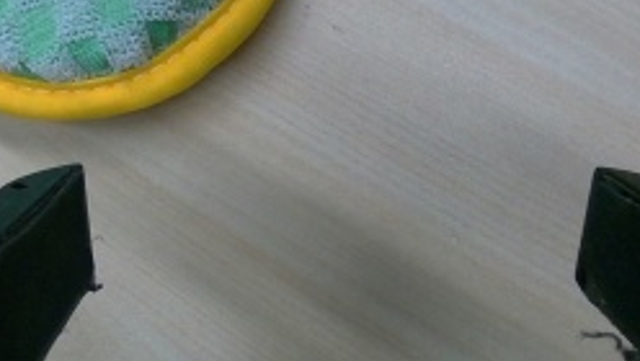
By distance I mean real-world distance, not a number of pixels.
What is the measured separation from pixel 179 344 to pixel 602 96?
0.432 feet

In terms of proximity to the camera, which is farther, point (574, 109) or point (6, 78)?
point (574, 109)

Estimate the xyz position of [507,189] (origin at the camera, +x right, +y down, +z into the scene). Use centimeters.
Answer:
(5.0, 0.2, 15.3)

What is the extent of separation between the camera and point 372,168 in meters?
0.153

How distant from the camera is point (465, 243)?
15.1cm

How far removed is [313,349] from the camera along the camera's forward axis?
5.82 inches

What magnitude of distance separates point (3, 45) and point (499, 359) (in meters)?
0.145

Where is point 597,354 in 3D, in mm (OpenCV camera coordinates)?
(70, 44, 149)

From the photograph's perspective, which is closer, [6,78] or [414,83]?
[6,78]

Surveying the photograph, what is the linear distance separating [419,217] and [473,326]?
3.1cm

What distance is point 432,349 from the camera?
0.486 feet

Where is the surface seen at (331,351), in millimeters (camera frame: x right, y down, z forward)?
(3, 44, 148)

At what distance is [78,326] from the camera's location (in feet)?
0.486

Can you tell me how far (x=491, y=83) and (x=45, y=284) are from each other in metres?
0.124

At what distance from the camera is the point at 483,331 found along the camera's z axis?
14.9cm

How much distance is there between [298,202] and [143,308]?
1.97 inches

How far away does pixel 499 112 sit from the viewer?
0.508ft

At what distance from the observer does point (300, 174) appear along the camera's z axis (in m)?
0.153

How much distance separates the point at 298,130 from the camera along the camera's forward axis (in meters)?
0.154

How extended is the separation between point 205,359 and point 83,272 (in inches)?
2.70
